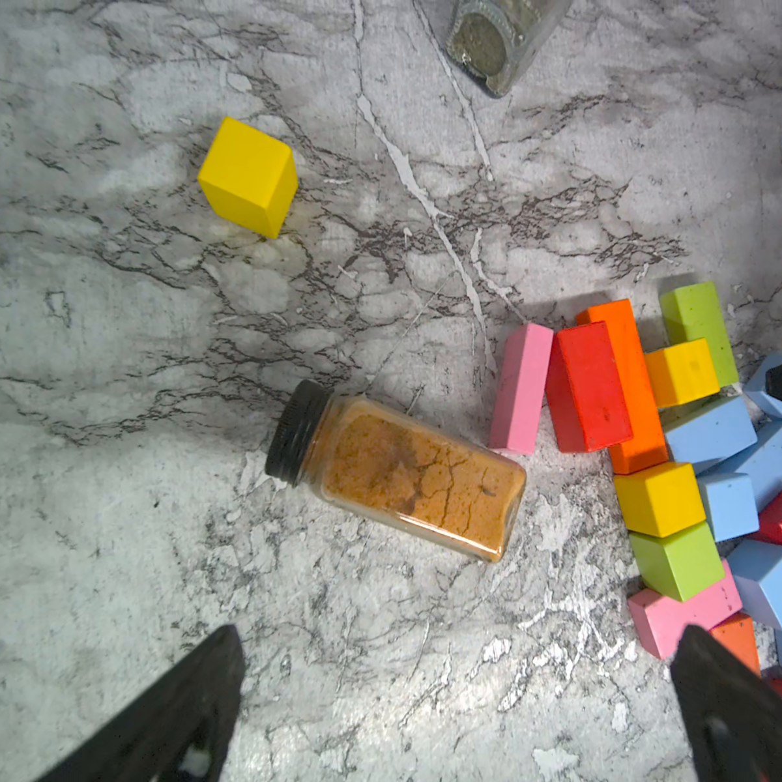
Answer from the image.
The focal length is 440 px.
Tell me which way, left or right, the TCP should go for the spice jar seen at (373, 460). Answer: Left
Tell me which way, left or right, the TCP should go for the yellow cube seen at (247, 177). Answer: Left
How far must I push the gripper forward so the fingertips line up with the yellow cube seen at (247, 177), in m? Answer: ~0.141 m
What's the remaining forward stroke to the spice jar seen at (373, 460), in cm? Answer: ~8.2 cm
